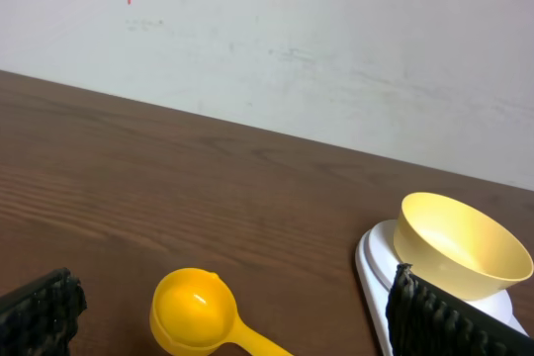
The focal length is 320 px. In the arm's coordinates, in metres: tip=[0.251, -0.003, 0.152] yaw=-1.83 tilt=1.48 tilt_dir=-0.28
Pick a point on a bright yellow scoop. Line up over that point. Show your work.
Bright yellow scoop: at (201, 315)
Spot straight below the gripper: below the picture
Error right in the picture ≈ 0.004 m
Error up in the picture ≈ 0.090 m
Picture right, in the arm's axes = (cos(yaw), sin(yaw)) = (cos(-1.83), sin(-1.83)) = (-0.256, -0.967)
Picture up, in the arm's axes = (-sin(yaw), cos(yaw)) = (0.967, -0.256)
Move = error right × picture right + error up × picture up = 0.004 × (-0.256, -0.967) + 0.090 × (0.967, -0.256) = (0.086, -0.027) m
Target = tip + move = (0.251, -0.003) + (0.086, -0.027) = (0.337, -0.030) m
Length of the move = √(0.086² + (-0.027)²) = 0.090 m
Lined up before moving (within 0.02 m)? 0.090 ≥ 0.02, so no
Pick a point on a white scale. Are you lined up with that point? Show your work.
White scale: at (373, 282)
Spot straight below the gripper: below the picture
Error right in the picture ≈ 0.165 m
Error up in the picture ≈ 0.148 m
Picture right, in the arm's axes = (cos(yaw), sin(yaw)) = (cos(-1.83), sin(-1.83)) = (-0.256, -0.967)
Picture up, in the arm's axes = (-sin(yaw), cos(yaw)) = (0.967, -0.256)
Move = error right × picture right + error up × picture up = 0.165 × (-0.256, -0.967) + 0.148 × (0.967, -0.256) = (0.101, -0.197) m
Target = tip + move = (0.251, -0.003) + (0.101, -0.197) = (0.352, -0.200) m
Length of the move = √(0.101² + (-0.197)²) = 0.221 m
Lined up (within 0.02 m)? 0.221 ≥ 0.02, so no
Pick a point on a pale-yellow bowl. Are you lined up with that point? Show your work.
Pale-yellow bowl: at (458, 245)
Spot straight below the gripper: below the picture
Error right in the picture ≈ 0.270 m
Error up in the picture ≈ 0.194 m
Picture right, in the arm's axes = (cos(yaw), sin(yaw)) = (cos(-1.83), sin(-1.83)) = (-0.256, -0.967)
Picture up, in the arm's axes = (-sin(yaw), cos(yaw)) = (0.967, -0.256)
Move = error right × picture right + error up × picture up = 0.270 × (-0.256, -0.967) + 0.194 × (0.967, -0.256) = (0.118, -0.311) m
Target = tip + move = (0.251, -0.003) + (0.118, -0.311) = (0.369, -0.314) m
Length of the move = √(0.118² + (-0.311)²) = 0.333 m
Lined up (within 0.02 m)? 0.333 ≥ 0.02, so no
